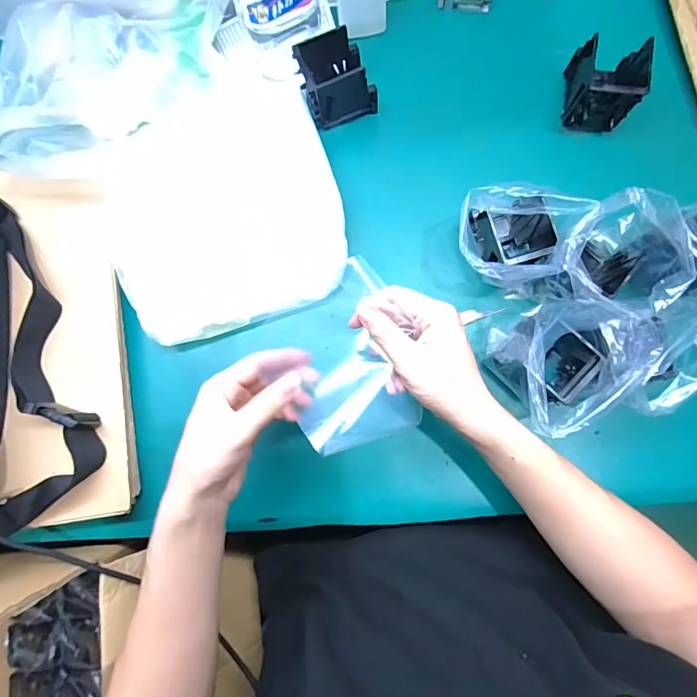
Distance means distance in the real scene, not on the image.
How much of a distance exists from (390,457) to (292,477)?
10.4 cm

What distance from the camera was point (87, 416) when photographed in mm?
421

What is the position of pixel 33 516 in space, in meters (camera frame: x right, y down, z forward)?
(-0.299, 0.160, 0.420)

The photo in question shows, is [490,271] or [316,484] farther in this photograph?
[316,484]

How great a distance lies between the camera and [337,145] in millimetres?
514

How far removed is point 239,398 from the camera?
1.197 ft

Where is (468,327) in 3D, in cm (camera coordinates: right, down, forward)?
(12.6, -2.2, 46.5)

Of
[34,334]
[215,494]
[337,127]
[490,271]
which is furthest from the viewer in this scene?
[337,127]

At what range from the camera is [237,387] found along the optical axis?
359 millimetres

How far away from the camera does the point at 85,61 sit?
42.7 centimetres

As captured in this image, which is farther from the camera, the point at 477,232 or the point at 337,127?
the point at 337,127

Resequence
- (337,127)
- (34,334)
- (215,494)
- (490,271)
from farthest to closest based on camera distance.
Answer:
(337,127)
(34,334)
(490,271)
(215,494)

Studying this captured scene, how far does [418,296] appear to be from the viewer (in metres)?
0.345

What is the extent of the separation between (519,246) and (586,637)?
0.347 metres

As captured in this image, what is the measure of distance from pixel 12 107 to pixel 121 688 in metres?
0.489

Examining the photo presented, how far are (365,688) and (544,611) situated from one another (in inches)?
5.91

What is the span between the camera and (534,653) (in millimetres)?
282

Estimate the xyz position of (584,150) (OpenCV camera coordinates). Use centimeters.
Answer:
(26.2, -22.0, 49.2)

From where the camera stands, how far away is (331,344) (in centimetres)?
48.1

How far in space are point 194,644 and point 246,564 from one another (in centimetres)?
21.8

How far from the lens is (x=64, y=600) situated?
1.961ft

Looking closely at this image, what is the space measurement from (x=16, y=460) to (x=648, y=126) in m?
0.733

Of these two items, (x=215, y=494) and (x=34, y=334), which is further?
(x=34, y=334)
